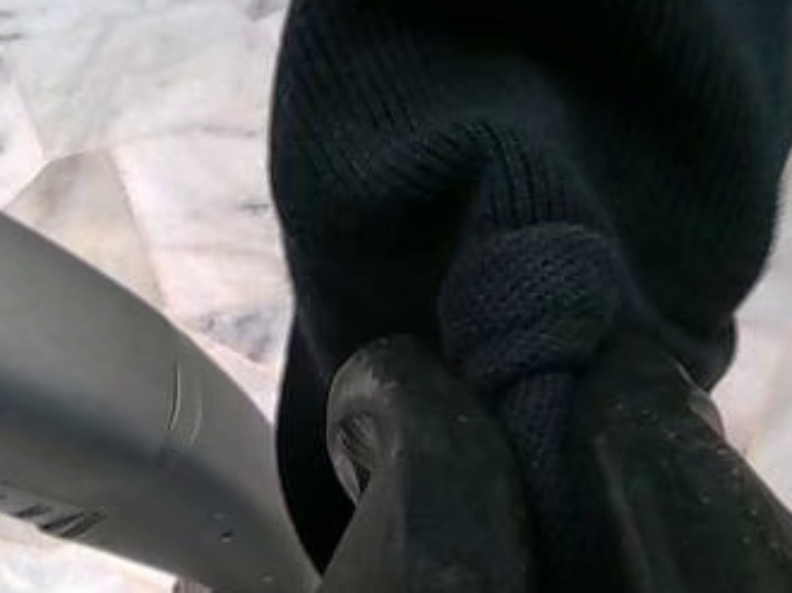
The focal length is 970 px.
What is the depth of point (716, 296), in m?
0.108
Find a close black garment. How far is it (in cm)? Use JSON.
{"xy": [543, 75], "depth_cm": 9.1}
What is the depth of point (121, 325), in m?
0.336
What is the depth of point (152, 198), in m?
1.251
